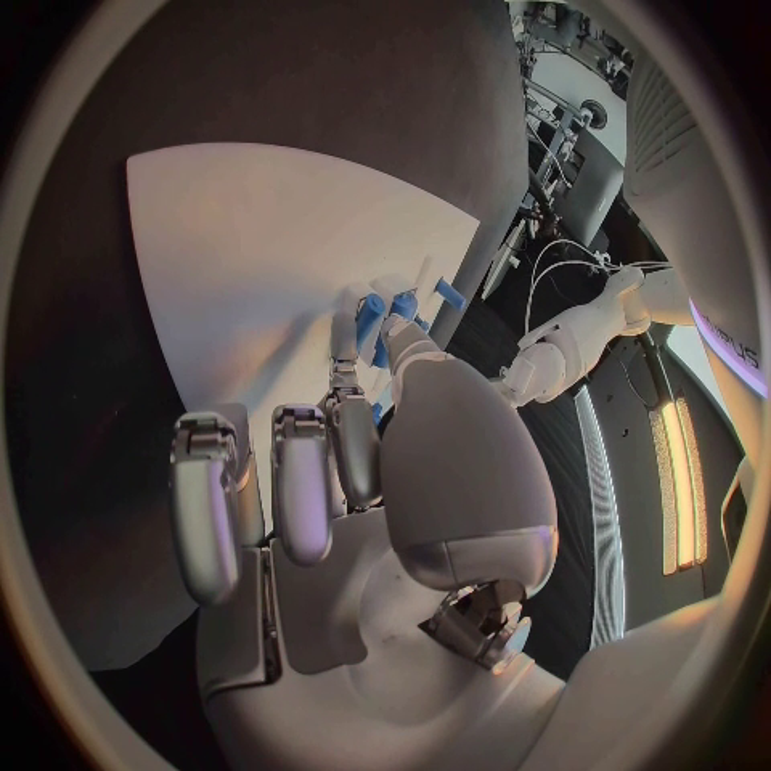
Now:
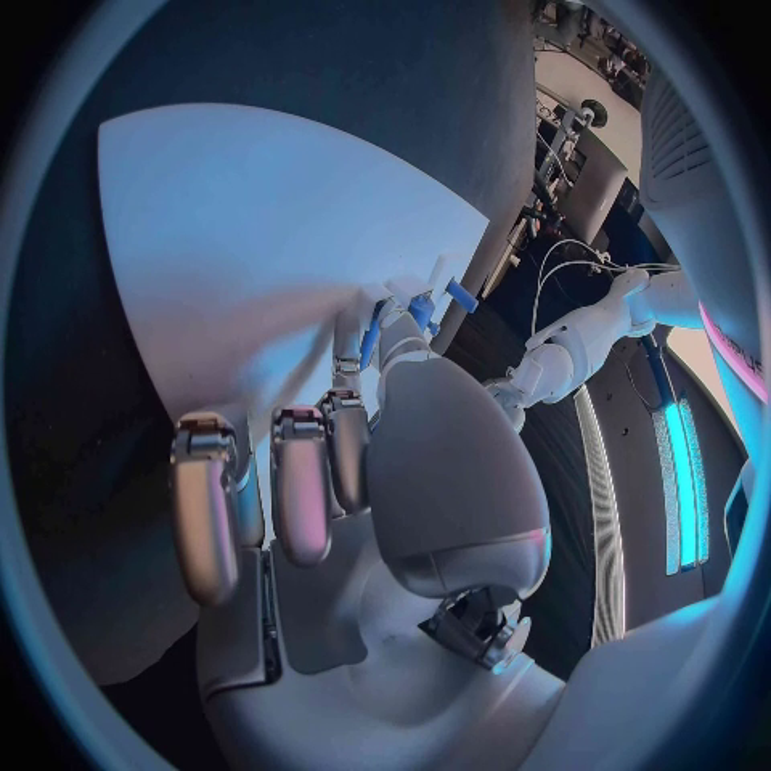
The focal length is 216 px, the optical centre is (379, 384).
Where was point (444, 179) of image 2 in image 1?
[426, 185]
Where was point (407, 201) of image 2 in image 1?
[389, 208]
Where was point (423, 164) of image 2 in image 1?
[403, 174]
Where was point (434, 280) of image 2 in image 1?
[421, 279]
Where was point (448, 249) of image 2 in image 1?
[436, 251]
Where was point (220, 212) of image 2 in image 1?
[225, 227]
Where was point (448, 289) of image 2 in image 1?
[438, 289]
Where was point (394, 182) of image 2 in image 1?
[375, 192]
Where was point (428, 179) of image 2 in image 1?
[409, 187]
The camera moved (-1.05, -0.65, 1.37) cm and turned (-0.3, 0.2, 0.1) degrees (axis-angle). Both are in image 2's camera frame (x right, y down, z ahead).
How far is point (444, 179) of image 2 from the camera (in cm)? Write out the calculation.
In image 1: (426, 185)
Lens distortion: too large to triangulate
Depth ≈ 12.4 cm
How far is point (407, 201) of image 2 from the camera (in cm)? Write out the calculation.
In image 1: (389, 208)
Lens distortion: too large to triangulate
Depth ≈ 11.0 cm
